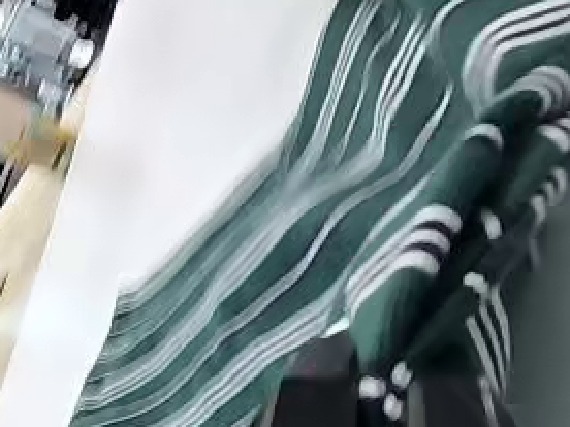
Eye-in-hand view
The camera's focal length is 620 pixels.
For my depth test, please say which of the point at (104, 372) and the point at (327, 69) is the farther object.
The point at (104, 372)
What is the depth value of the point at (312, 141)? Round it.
25 cm
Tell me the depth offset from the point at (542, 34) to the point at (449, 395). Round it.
-5 cm
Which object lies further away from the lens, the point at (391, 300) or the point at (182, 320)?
The point at (182, 320)
